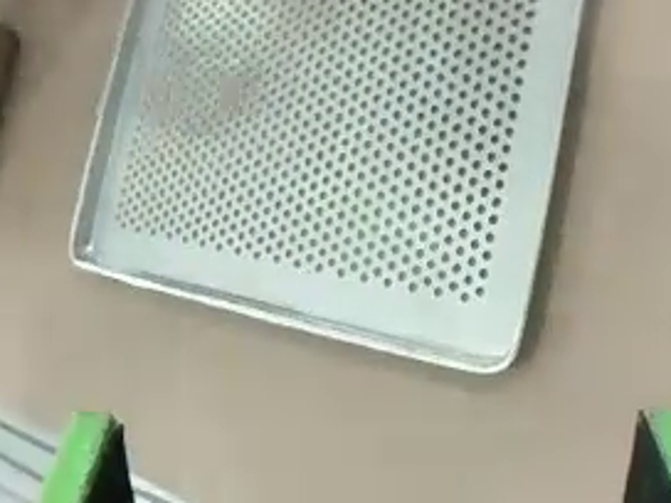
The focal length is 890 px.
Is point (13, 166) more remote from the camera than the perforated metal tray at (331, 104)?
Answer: yes
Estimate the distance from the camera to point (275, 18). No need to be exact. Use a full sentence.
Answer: The distance from the camera to point (275, 18) comes out to 491 millimetres.
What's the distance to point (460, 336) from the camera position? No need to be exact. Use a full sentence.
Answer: The range from the camera to point (460, 336) is 395 millimetres.
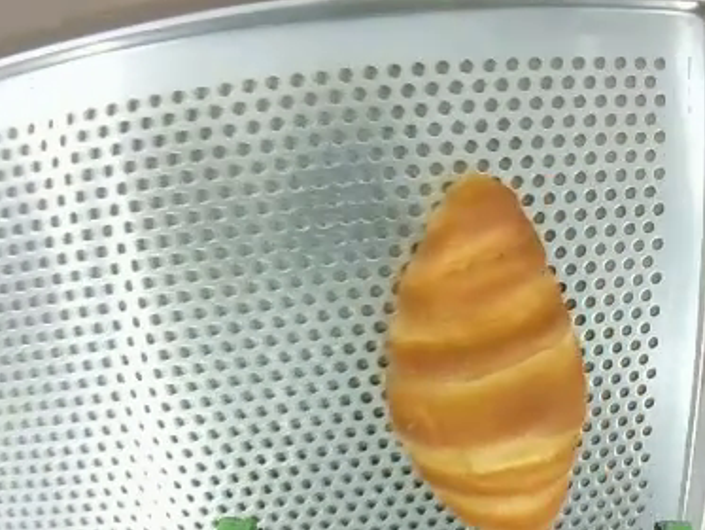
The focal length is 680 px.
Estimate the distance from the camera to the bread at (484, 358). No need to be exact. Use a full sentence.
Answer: The distance from the camera to the bread at (484, 358) comes out to 211 millimetres.
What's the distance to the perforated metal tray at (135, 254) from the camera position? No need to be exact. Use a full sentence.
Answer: The range from the camera to the perforated metal tray at (135, 254) is 241 millimetres.
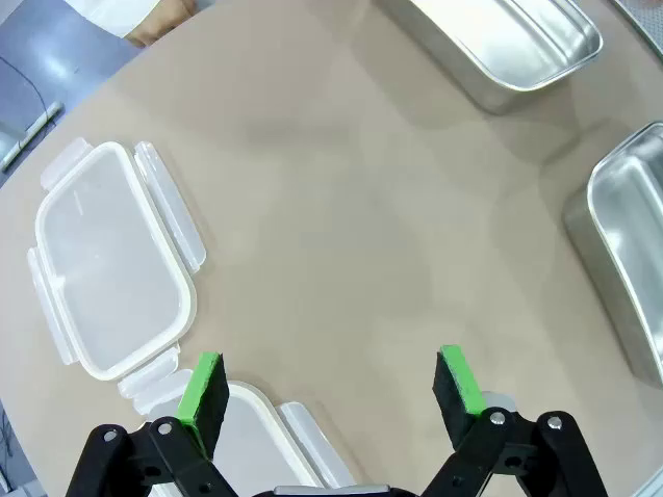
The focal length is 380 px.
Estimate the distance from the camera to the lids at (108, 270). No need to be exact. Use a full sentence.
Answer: The distance from the camera to the lids at (108, 270) comes out to 268 millimetres.
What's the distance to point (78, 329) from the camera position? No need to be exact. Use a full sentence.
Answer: The range from the camera to point (78, 329) is 265 millimetres.
